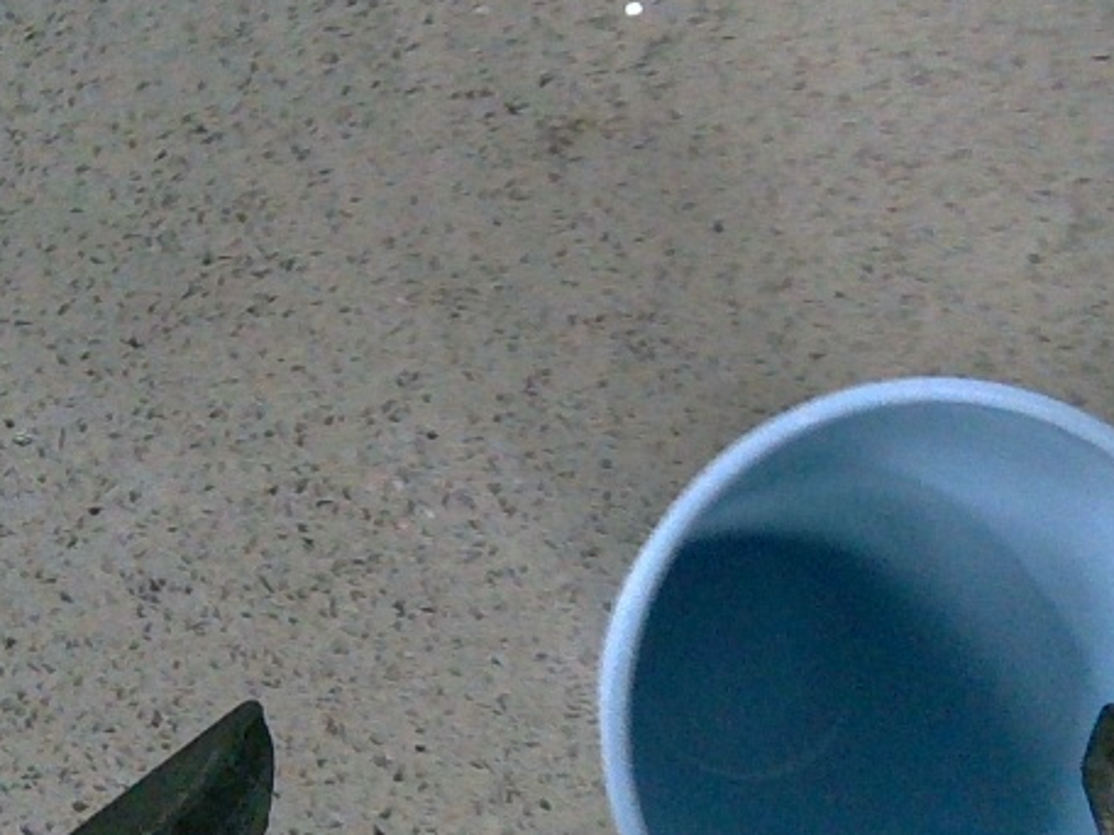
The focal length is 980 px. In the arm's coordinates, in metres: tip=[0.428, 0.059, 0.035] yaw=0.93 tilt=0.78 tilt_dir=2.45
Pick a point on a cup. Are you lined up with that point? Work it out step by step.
Cup: pixel (878, 628)
Going straight down, the gripper lands at: (657, 741)
Gap right in the picture ≈ 0.061 m
Gap up in the picture ≈ 0.029 m
Picture right, in the arm's axes = (cos(yaw), sin(yaw)) = (cos(0.93), sin(0.93)) = (0.598, 0.802)
Picture up, in the arm's axes = (-sin(yaw), cos(yaw)) = (-0.802, 0.598)
Move = gap right × picture right + gap up × picture up = 0.061 × (0.598, 0.802) + 0.029 × (-0.802, 0.598) = (0.013, 0.066) m
Target = tip + move = (0.428, 0.059) + (0.013, 0.066) = (0.441, 0.125) m
Distance to move = √(0.013² + 0.066²) = 0.067 m
Lined up (within 0.02 m)? 0.067 ≥ 0.02, so no
